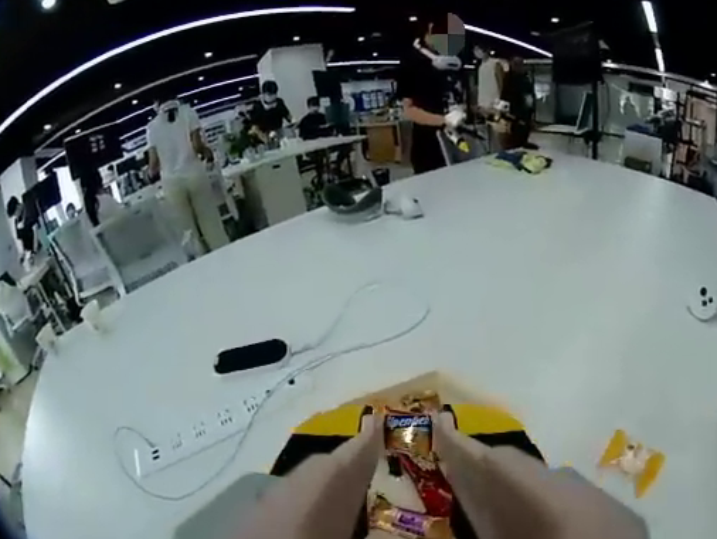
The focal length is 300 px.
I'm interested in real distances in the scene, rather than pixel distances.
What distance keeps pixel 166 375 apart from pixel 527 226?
78.5 cm

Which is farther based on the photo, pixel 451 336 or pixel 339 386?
pixel 451 336

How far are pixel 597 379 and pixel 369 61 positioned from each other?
6.24 metres

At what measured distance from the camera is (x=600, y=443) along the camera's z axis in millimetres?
188

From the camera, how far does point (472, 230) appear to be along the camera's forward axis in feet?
2.07

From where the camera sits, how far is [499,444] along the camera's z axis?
0.217 feet

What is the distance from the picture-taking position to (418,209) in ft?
2.40

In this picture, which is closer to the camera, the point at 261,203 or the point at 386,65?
the point at 261,203

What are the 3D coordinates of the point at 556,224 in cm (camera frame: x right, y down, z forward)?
(45.9, -10.5, 58.7)

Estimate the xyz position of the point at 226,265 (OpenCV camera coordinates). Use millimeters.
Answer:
(-331, -8, 696)

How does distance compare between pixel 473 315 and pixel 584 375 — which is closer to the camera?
pixel 584 375

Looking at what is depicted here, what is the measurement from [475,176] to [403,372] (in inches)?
34.65

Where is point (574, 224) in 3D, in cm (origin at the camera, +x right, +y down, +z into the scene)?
(50.8, -10.7, 57.1)

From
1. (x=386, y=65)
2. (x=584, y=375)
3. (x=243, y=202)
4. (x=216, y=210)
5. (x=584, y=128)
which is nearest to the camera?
(x=584, y=375)

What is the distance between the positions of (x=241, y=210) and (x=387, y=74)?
4.18 meters

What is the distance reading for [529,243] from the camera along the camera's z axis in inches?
21.23

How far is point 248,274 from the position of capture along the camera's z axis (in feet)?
2.09

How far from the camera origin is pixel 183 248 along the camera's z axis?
1431 millimetres

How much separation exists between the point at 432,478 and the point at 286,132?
3908mm

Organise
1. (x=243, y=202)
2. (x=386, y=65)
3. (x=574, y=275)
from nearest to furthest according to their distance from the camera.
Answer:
(x=574, y=275)
(x=243, y=202)
(x=386, y=65)

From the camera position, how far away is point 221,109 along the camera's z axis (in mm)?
4986

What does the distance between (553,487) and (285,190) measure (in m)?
2.77

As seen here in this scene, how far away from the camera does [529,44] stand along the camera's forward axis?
3631mm
